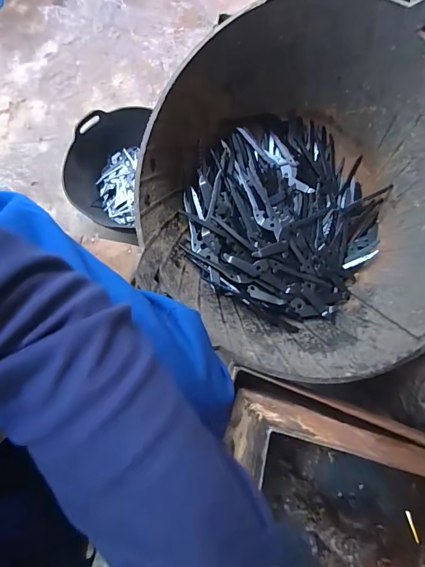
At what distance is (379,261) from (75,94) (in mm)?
1318

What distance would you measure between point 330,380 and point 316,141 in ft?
1.24

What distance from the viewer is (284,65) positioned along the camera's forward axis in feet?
1.42

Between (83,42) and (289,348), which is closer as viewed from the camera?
(289,348)

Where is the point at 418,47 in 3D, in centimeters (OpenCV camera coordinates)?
(24.2, -27.9, 36.8)

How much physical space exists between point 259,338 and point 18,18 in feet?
6.01

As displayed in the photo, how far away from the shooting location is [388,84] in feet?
1.39

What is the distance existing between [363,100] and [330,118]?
6.3 centimetres

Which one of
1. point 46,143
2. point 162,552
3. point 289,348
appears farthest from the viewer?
point 46,143

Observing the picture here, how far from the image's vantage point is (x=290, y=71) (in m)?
0.45

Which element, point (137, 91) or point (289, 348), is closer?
point (289, 348)

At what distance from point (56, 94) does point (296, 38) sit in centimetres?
123.6

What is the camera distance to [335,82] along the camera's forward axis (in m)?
0.46

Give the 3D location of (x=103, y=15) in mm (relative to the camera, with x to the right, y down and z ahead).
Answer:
(-494, -1226, 1375)

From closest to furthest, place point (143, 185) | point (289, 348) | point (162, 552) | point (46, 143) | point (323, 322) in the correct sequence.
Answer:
1. point (162, 552)
2. point (143, 185)
3. point (289, 348)
4. point (323, 322)
5. point (46, 143)

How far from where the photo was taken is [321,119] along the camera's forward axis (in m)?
0.53

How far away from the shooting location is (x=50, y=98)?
126.9cm

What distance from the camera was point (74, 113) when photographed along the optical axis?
1244mm

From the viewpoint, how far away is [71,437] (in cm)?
16.3

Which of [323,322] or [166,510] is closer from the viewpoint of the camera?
[166,510]

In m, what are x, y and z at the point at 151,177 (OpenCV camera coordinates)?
(-0.074, -0.134, 0.399)

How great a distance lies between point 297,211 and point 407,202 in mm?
154

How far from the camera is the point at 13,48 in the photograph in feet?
4.30
